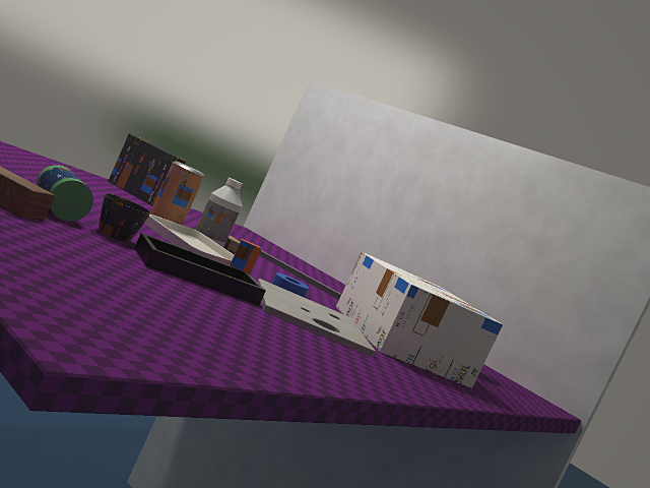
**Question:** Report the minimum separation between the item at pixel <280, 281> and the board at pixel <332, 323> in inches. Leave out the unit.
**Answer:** 1.6

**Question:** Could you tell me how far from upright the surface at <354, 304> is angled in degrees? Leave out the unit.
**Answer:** 0

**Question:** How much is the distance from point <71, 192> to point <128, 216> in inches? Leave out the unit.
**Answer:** 3.2

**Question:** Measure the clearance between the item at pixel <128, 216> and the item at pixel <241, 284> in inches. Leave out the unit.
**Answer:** 0.6

